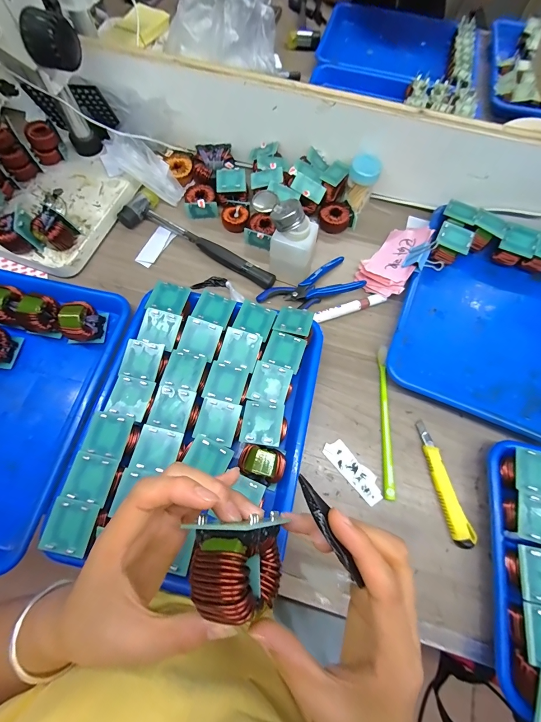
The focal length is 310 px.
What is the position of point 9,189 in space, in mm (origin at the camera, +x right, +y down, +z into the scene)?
(-404, -265, 478)

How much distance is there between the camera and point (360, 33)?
725mm

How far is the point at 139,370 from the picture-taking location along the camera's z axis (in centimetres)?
36.2

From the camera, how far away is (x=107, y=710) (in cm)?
17.9

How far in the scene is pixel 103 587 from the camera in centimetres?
15.6

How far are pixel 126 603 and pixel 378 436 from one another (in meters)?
0.314

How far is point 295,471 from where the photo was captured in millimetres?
338

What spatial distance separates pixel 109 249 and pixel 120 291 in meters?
0.096

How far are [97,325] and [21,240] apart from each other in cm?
16.2

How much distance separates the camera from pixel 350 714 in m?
0.148

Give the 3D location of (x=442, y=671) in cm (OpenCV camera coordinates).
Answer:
(33.7, 60.7, 60.4)

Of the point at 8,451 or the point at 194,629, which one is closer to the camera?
the point at 194,629

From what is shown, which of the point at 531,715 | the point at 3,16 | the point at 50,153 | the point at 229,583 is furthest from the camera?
the point at 50,153

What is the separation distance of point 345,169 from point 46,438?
56.9 centimetres

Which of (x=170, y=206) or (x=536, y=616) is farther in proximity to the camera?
(x=170, y=206)

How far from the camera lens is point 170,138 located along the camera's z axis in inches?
20.88

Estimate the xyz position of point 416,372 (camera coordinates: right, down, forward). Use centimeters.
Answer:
(19.7, 1.6, 41.7)

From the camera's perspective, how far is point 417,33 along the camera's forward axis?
29.10 inches

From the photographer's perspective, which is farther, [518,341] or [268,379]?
[518,341]

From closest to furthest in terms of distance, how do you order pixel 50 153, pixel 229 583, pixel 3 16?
1. pixel 229 583
2. pixel 3 16
3. pixel 50 153

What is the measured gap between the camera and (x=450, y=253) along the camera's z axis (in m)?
0.461

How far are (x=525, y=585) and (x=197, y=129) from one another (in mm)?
756

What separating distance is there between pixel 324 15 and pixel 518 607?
119.1 cm
